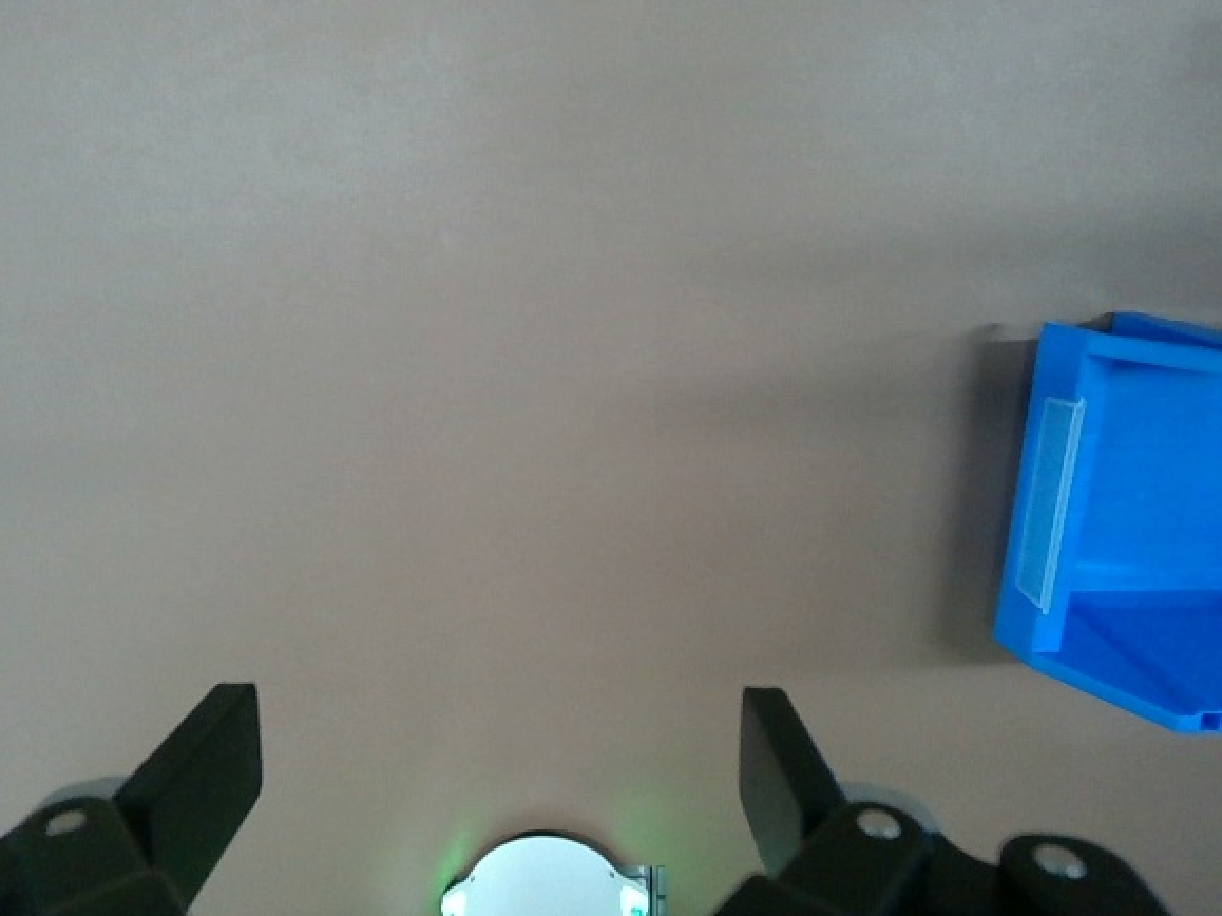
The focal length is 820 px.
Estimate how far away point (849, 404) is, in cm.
60.1
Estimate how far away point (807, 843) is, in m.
0.11
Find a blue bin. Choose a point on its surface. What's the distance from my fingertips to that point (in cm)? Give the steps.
Where the fingertips would meet: pixel (501, 740), depth ≈ 16.4 cm
Blue bin: pixel (1111, 579), depth ≈ 62.9 cm
Ahead = object depth - fingertip depth = 62.9 - 16.4 = 46.5 cm
Right of the fingertips ≈ 44.4 cm
Down from the fingertips ≈ 5.3 cm
Straight-line distance = √(ahead² + right² + down²) = √(46.5² + 44.4² + 5.3²) = 64.5 cm
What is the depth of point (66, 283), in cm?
60.4
